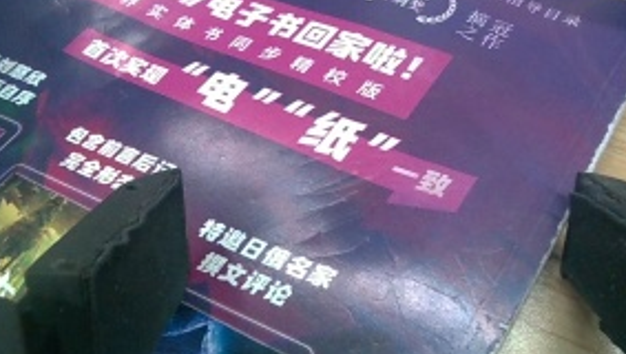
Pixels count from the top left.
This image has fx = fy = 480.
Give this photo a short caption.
Purple printed cover between gripper fingers
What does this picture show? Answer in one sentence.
It shows a close-up of a glossy purple cover printed with Chinese text, with two black gripper fingers at the sides.
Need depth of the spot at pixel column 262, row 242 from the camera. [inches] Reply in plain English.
Seen from the camera, the spot at pixel column 262, row 242 lies at a depth of 4.1 inches.
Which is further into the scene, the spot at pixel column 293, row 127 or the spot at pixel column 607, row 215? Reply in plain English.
Ranking the spot at pixel column 293, row 127 and the spot at pixel column 607, row 215 by depth, the farther comes out as the spot at pixel column 293, row 127.
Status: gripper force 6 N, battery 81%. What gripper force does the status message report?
6 N
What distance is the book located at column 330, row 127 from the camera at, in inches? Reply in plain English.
The photo places the book located at column 330, row 127 at a depth of 4.5 inches.
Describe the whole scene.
A dark purple printed cover with white Chinese text, some of it on bright magenta bands, fills most of the view. Two black gripper fingers reach in at the lower left and the right edge. A light wood-like surface shows at the lower right, and light glares off the creased cover.
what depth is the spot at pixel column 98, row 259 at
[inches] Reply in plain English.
Looking through the camera, the spot at pixel column 98, row 259 is about 2.4 inches away.
